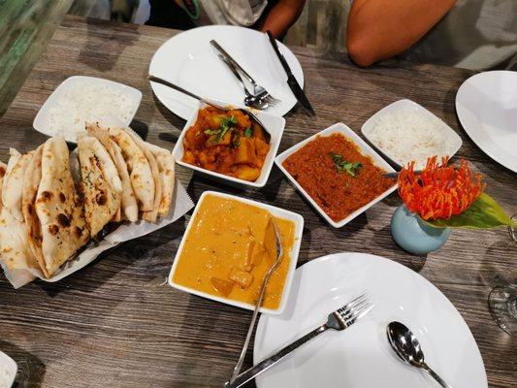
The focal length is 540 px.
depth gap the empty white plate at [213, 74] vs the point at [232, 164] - 14.9 cm
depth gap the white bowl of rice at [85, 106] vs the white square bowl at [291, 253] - 12.9 cm
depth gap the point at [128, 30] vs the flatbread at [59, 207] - 29.0 cm
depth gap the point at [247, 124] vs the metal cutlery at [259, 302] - 14.1 cm
